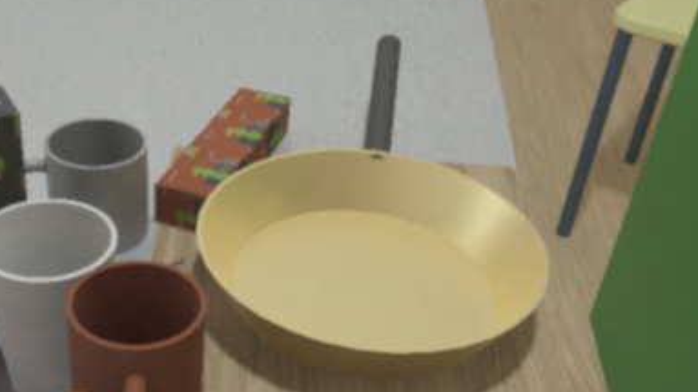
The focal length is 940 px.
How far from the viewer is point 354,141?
2.857 ft

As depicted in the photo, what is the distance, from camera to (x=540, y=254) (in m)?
0.672

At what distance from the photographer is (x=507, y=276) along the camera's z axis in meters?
0.691

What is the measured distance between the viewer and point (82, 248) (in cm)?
55.9

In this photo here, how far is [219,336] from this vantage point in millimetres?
623

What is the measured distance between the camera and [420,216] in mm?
758

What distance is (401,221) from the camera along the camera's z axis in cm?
75.9

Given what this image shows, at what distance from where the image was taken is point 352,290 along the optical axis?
676 mm
